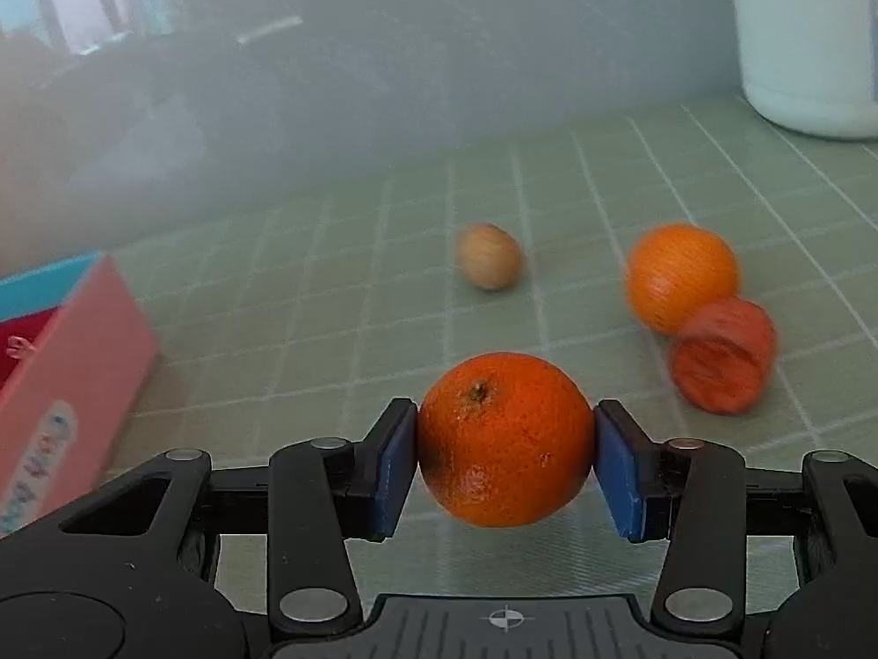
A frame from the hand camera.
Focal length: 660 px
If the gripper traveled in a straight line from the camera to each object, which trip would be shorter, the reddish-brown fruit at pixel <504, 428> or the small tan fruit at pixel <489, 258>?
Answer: the reddish-brown fruit
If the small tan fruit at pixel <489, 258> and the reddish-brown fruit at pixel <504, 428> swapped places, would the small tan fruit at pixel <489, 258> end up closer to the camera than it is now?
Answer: yes
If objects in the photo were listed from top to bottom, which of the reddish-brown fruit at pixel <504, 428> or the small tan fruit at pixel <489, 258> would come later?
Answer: the reddish-brown fruit
